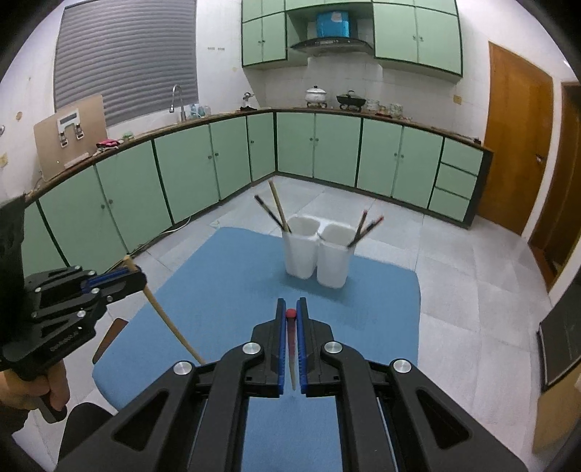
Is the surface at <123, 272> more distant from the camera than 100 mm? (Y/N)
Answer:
Y
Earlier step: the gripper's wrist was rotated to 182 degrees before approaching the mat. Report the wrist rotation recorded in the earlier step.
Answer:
182 degrees
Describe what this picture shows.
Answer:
A kitchen with green cabinets and a dark countertop, where white containers holding sticks stand on a blue mat on the tiled floor, with black gripper parts in the foreground.
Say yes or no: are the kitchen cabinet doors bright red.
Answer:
No, they are green.
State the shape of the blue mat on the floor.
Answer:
rectangular
